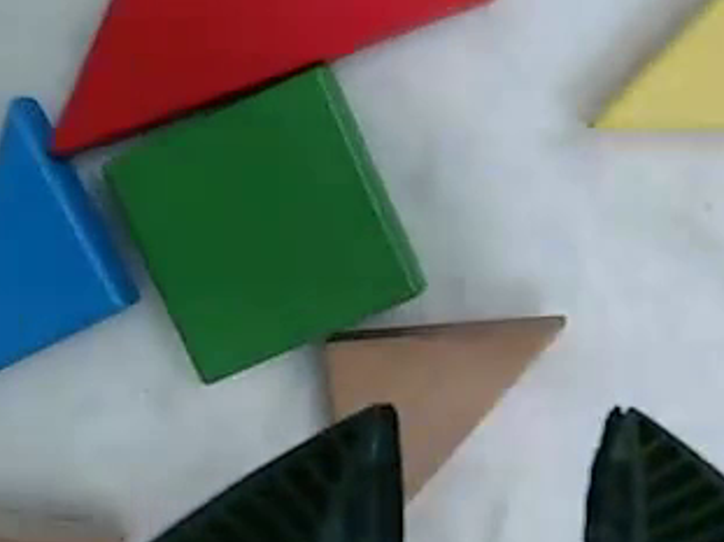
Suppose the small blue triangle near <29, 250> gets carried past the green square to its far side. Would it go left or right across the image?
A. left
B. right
B
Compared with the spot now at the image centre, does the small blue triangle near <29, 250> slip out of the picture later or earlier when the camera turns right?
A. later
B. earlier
B
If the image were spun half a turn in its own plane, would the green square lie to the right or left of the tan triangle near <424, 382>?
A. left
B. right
B
